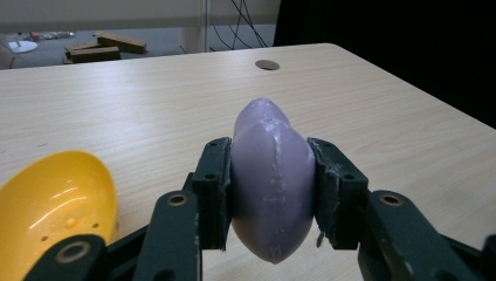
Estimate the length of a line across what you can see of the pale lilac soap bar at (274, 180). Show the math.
Physical span ~ 2.6 cm
Edge pixels: (233, 180), (312, 180)
Span in the image = 312 - 233 = 79 px
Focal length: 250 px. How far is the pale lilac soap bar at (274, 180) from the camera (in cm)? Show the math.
Depth = focal length * physical span / span in the image = 250 * 2.6 / 79 = 8.2 cm
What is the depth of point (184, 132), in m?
0.32
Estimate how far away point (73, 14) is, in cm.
134.1
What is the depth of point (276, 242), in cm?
8.0
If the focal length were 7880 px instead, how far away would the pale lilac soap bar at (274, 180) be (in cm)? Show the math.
Depth = focal length * physical span / span in the image = 7880 * 2.6 / 79 = 259.3 cm
